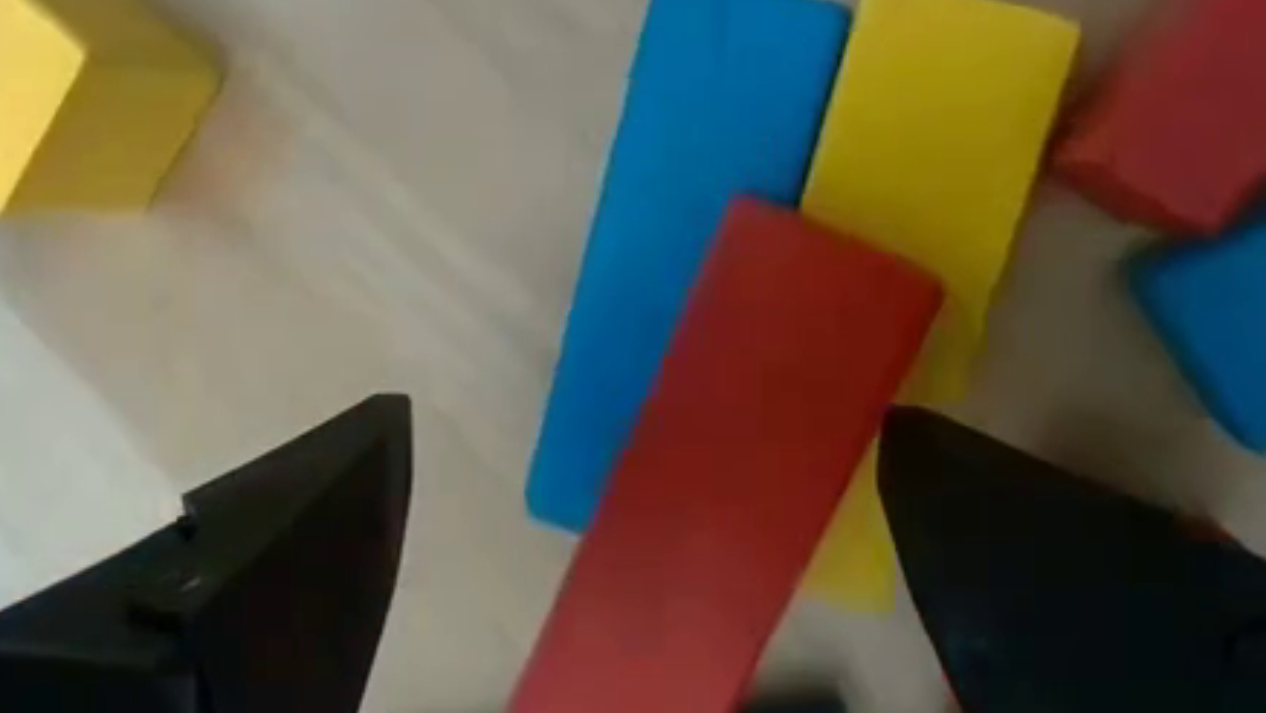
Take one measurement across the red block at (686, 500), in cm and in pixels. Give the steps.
Physical size ≈ 2.5 cm
Opposite edges: (619, 470), (809, 555)
Size in the image = sqrt((809 - 619)^2 + (555 - 470)^2) = 208 px
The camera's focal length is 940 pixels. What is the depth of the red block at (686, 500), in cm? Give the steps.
Distance from the camera = focal length * physical size / size in the image = 940 * 2.5 / 208 = 11.3 cm
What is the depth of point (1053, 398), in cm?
12.3
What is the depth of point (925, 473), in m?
0.10
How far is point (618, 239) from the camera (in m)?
0.12
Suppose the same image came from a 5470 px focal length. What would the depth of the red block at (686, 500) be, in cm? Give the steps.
Distance from the camera = focal length * physical size / size in the image = 5470 * 2.5 / 208 = 65.7 cm
